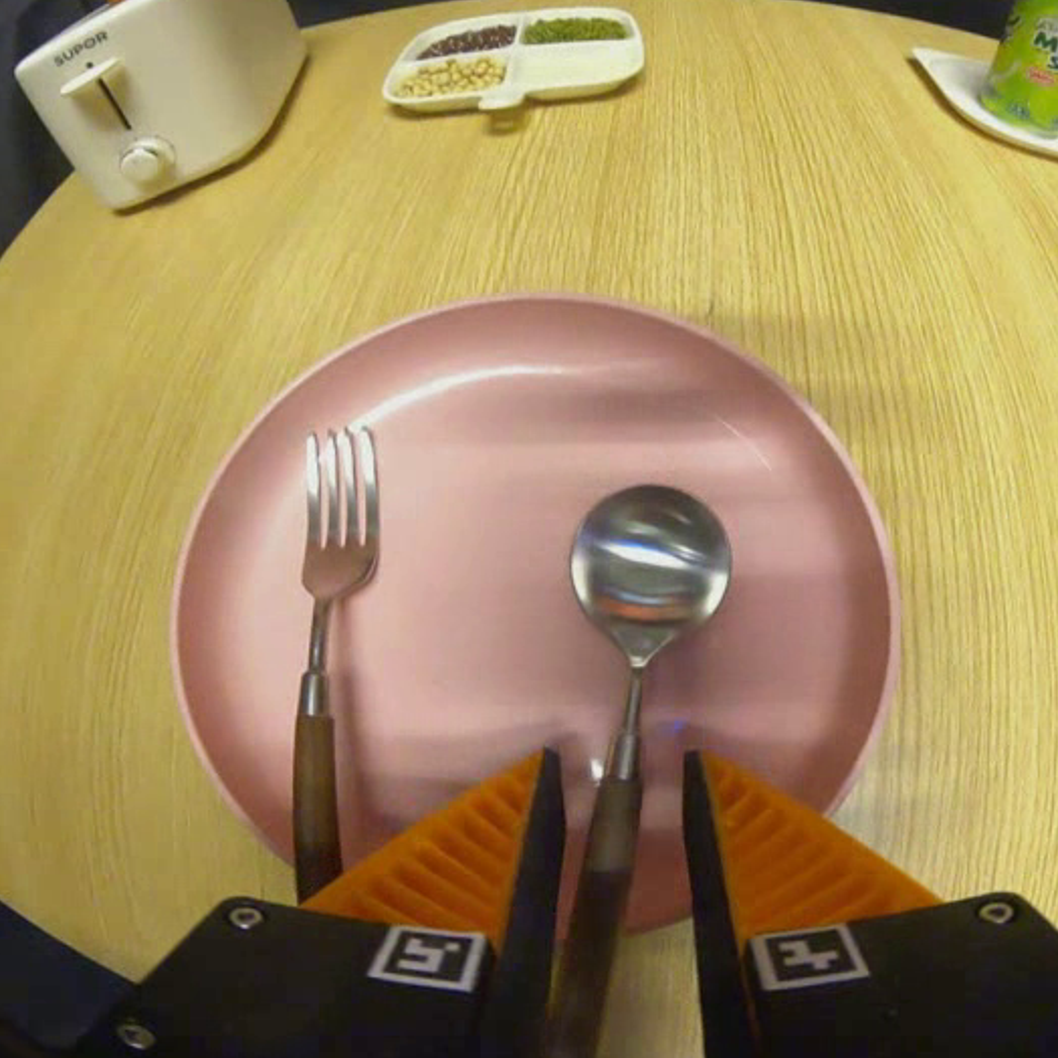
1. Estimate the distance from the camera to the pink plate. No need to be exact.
Around 21 cm.
